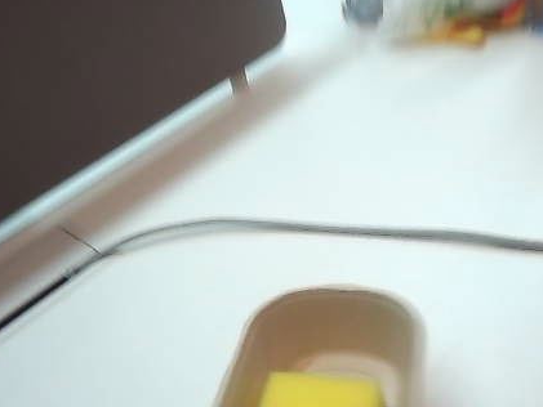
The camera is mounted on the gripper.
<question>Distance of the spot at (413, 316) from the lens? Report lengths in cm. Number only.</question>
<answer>34.6</answer>
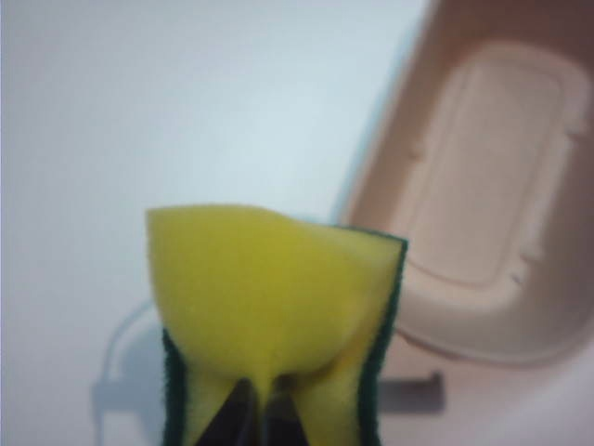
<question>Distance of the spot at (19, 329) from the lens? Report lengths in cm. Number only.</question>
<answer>24.9</answer>
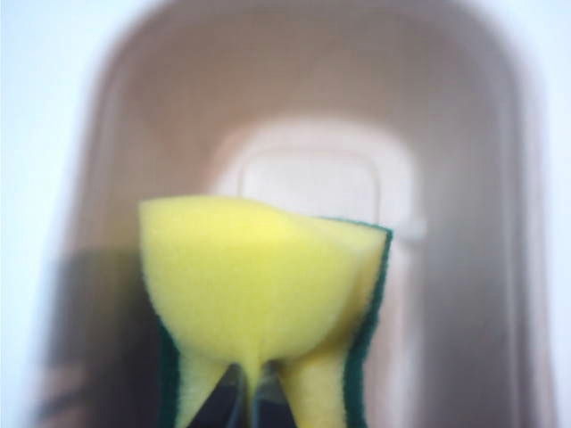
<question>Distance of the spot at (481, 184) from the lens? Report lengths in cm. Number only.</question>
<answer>14.2</answer>
